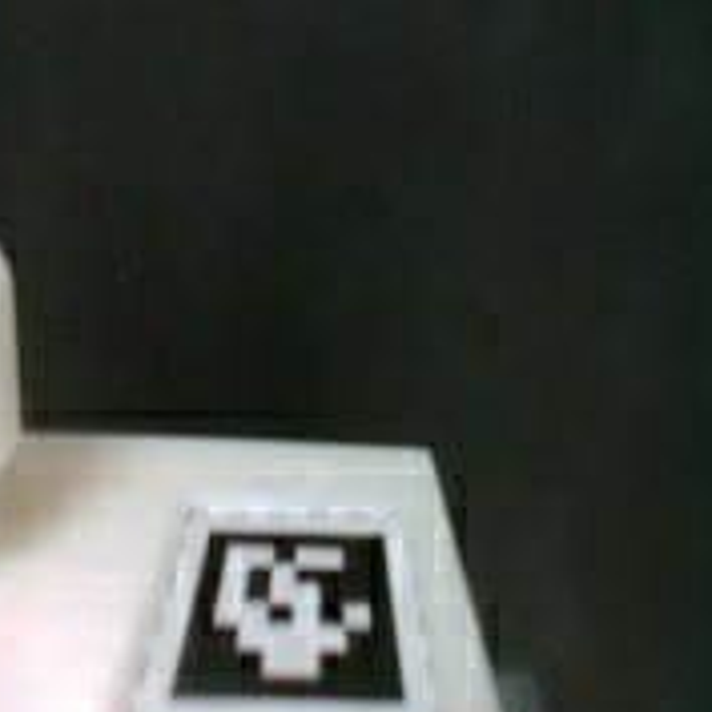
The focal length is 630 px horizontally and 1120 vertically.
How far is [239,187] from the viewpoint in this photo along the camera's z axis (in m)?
0.131

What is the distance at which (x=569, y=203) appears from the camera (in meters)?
0.135

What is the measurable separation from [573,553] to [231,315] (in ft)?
0.275

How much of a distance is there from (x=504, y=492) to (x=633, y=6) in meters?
0.063

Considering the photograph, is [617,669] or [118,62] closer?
[118,62]

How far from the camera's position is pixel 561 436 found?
0.143 meters

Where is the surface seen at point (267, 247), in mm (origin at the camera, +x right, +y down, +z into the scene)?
(-19, -13, 133)

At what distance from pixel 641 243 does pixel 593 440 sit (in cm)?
2.6

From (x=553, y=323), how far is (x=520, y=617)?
0.133ft

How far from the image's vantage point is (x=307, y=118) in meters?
0.130

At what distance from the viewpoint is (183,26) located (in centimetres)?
12.6

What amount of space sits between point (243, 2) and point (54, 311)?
5.4cm

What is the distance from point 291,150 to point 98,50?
39 millimetres

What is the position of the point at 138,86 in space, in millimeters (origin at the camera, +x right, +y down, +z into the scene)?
(-43, -30, 127)

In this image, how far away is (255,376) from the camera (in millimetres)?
138

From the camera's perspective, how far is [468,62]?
129 millimetres

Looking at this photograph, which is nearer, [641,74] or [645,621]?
[641,74]

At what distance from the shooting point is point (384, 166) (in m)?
0.132

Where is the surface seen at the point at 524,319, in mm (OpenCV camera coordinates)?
(37, -4, 138)

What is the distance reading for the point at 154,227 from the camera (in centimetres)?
13.2

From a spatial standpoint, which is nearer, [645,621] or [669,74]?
[669,74]
